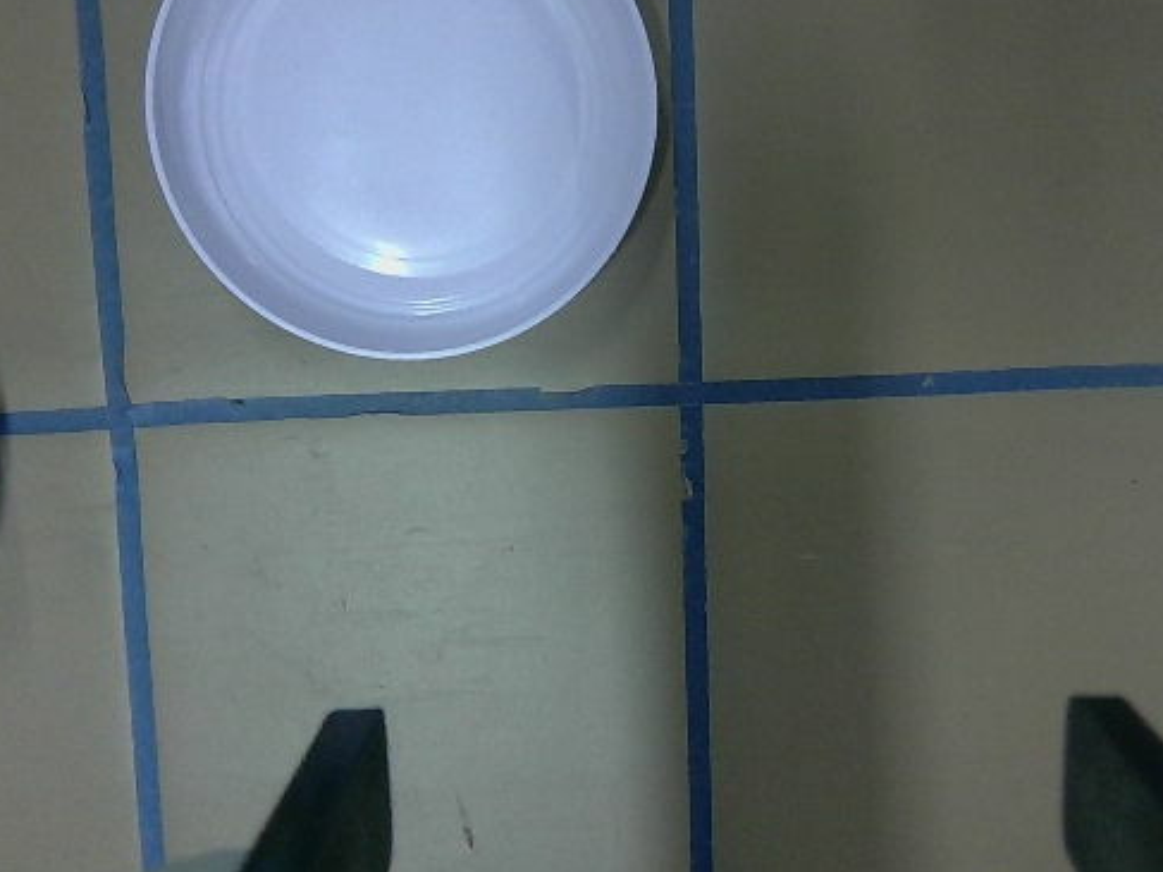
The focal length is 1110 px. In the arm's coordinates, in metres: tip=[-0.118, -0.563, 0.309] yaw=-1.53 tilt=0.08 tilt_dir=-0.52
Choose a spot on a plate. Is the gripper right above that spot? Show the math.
Plate: pixel (402, 108)
Where the gripper would land: (640, 427)
Offset right in the picture ~ -0.096 m
Offset up in the picture ~ 0.135 m
Picture right, in the arm's axes = (cos(yaw), sin(yaw)) = (cos(-1.53), sin(-1.53)) = (0.041, -0.999)
Picture up, in the arm's axes = (-sin(yaw), cos(yaw)) = (0.999, 0.041)
Move = offset right * picture right + offset up * picture up = -0.096 * (0.041, -0.999) + 0.135 * (0.999, 0.041) = (0.131, 0.101) m
Goal = tip + move = (-0.118, -0.563) + (0.131, 0.101) = (0.013, -0.462) m
Distance to move = sqrt(0.131**2 + 0.101**2) = 0.165 m
Lined up (within 0.02 m)? 0.165 >= 0.02, so no
